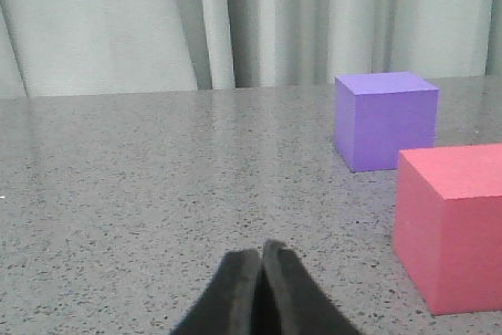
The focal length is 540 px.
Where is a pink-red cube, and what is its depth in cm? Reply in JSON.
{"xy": [484, 217], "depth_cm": 23.1}
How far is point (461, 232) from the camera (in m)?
0.233
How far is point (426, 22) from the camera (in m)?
0.655
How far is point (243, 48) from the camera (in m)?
0.664
